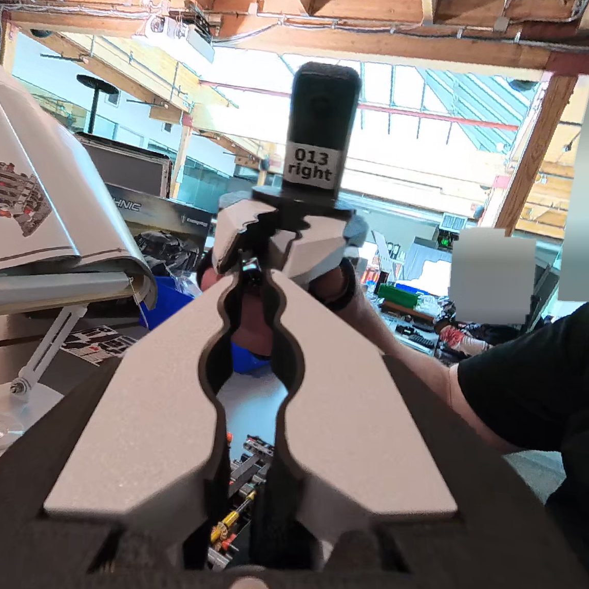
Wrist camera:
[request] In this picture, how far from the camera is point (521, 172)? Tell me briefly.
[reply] The camera is separated from point (521, 172) by 3.974 m.
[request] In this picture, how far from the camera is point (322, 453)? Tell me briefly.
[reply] The camera is separated from point (322, 453) by 0.071 m.
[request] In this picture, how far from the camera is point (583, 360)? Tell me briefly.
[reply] The camera is separated from point (583, 360) by 0.430 m.
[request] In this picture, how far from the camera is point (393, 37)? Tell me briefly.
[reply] The camera is separated from point (393, 37) by 4.326 m.
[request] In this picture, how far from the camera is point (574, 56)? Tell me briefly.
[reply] The camera is separated from point (574, 56) by 3.823 m.
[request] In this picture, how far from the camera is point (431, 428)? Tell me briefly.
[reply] The camera is separated from point (431, 428) by 0.079 m.
